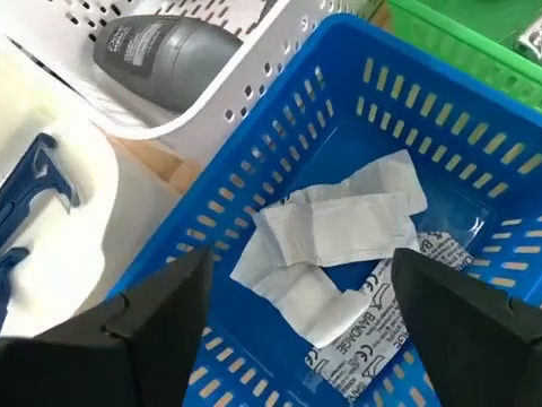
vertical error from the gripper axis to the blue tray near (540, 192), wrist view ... up 0.6in
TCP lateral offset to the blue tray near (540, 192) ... right 3.5in
